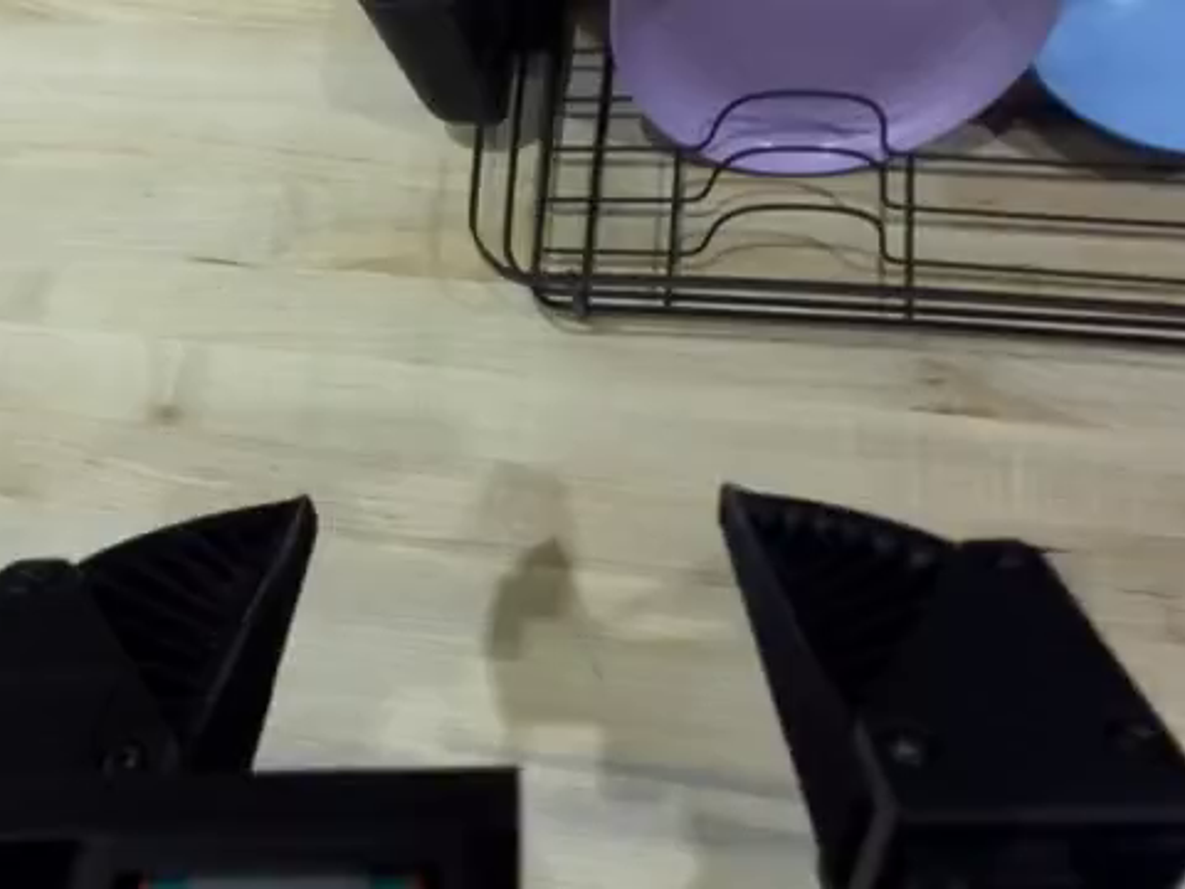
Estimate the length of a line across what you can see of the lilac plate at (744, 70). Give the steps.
Actual size ≈ 16.3 cm
Edges: (625, 87), (1006, 87)
Size in the image = 1006 - 625 = 381 px
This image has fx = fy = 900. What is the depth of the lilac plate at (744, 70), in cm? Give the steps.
Distance = focal length · actual size / size in the image = 900 · 16.3 / 381 = 38.5 cm
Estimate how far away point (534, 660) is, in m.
0.420
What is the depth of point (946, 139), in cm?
44.7
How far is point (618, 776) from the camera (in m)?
0.407
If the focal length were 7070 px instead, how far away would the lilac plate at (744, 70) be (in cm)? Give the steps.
Distance = focal length · actual size / size in the image = 7070 · 16.3 / 381 = 302.5 cm
